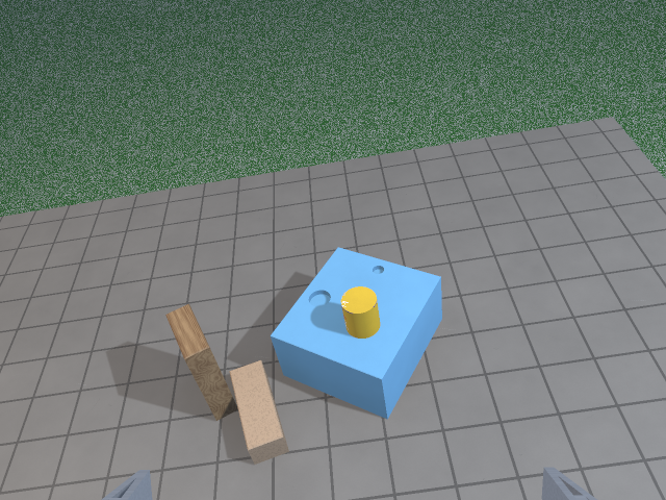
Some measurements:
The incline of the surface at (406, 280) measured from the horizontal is 0 degrees.
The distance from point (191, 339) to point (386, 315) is 5.9 inches.
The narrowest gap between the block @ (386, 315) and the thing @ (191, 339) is 1.8 inches.
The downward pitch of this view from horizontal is 42 degrees.
